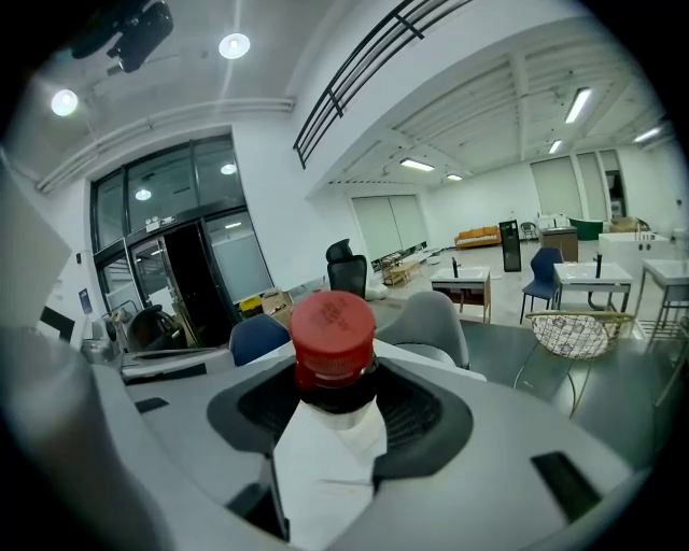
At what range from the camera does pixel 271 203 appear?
279.6 centimetres

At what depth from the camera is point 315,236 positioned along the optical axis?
10.693 feet

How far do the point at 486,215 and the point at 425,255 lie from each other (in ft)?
8.660

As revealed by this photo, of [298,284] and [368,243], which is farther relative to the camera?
[368,243]

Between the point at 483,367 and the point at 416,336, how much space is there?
2.574 ft

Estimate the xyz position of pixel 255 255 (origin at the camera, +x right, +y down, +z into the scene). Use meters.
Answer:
(-1.671, -0.453, 2.937)

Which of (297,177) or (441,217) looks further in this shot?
(441,217)

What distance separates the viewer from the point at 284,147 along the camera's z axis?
9.213 feet

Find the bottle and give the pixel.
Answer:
(334,333)

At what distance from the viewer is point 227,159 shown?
2510 millimetres

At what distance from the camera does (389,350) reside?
1.432 ft

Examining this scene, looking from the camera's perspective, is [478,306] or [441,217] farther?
[441,217]

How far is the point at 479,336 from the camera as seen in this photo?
46.03 inches

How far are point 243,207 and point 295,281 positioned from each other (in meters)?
1.791

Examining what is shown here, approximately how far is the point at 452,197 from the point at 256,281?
6.665 meters

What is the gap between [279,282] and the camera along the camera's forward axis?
9.654 feet

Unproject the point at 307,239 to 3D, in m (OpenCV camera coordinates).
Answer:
(-0.688, -0.791, 3.176)

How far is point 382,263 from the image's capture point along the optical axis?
13.556 ft
